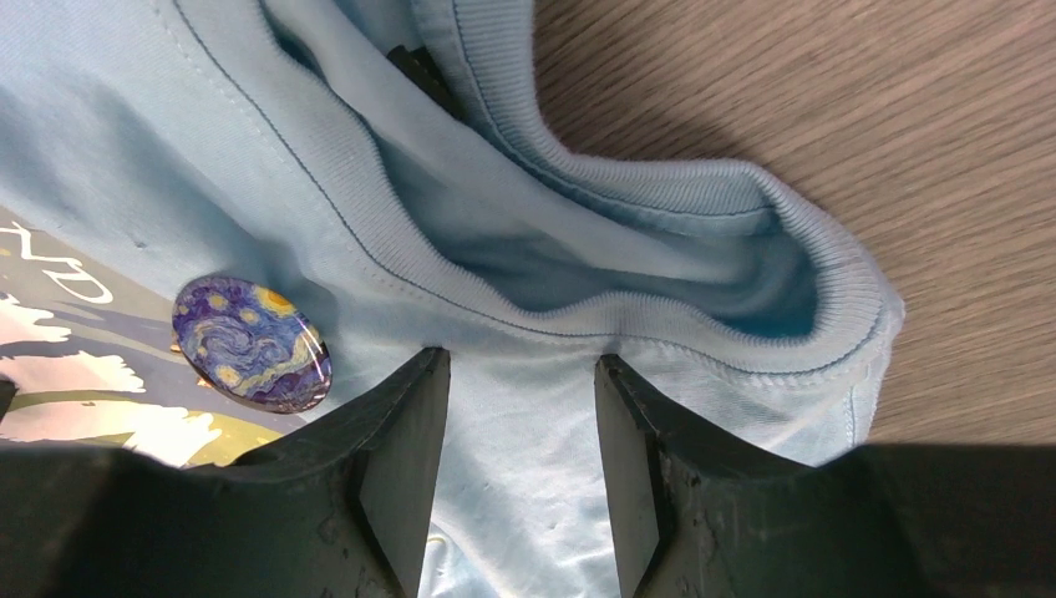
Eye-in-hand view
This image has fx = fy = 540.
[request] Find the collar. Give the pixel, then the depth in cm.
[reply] (x=747, y=343), 12.2 centimeters
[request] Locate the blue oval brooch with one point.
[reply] (x=249, y=344)
